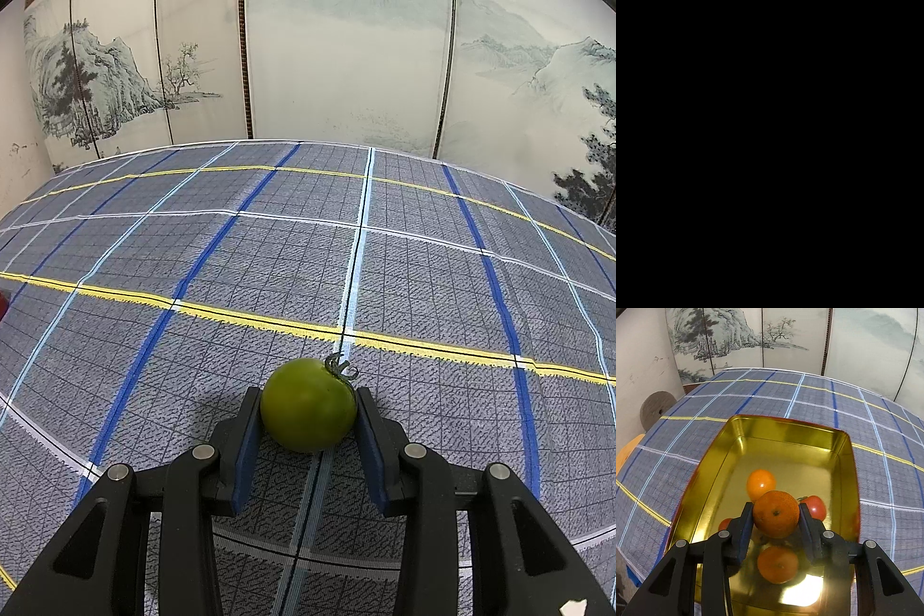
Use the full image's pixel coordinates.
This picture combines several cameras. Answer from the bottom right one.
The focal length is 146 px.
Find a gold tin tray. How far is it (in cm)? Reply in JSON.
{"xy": [787, 431], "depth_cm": 21.3}
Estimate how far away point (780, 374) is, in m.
0.43
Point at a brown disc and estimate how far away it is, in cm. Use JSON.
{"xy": [656, 407], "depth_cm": 98.0}
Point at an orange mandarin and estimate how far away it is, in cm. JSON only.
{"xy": [775, 518], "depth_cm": 9.6}
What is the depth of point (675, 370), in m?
1.04
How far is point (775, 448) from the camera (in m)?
0.23
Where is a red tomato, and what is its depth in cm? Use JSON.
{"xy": [814, 508], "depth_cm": 14.5}
